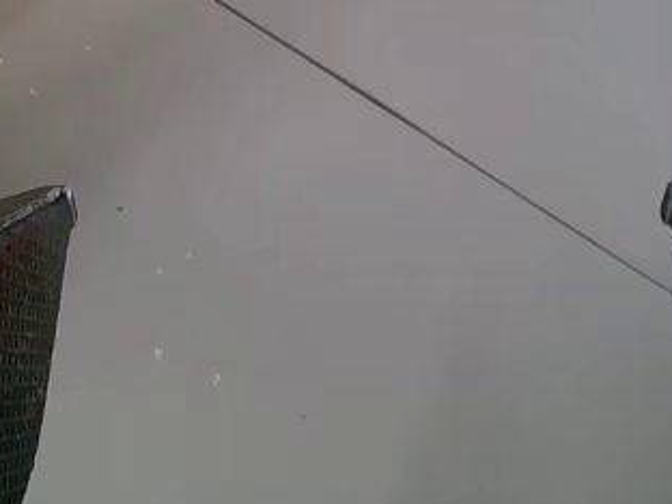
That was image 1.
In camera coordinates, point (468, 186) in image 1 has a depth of 34.5 centimeters.
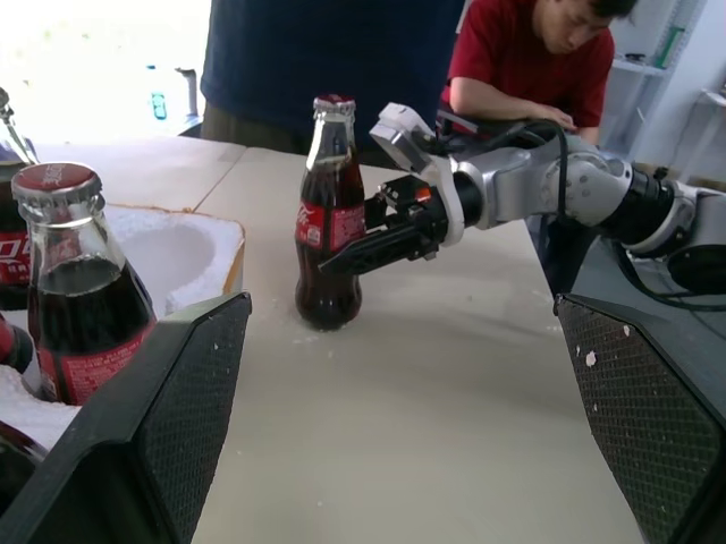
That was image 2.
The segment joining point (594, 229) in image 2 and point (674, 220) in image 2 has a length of 5.7 centimeters.
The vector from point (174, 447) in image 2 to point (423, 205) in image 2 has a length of 28.9 centimeters.
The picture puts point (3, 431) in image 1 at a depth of 7.5 centimeters.
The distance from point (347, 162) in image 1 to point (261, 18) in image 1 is 7.4 centimeters.
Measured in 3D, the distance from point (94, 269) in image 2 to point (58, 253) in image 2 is 1.6 centimeters.
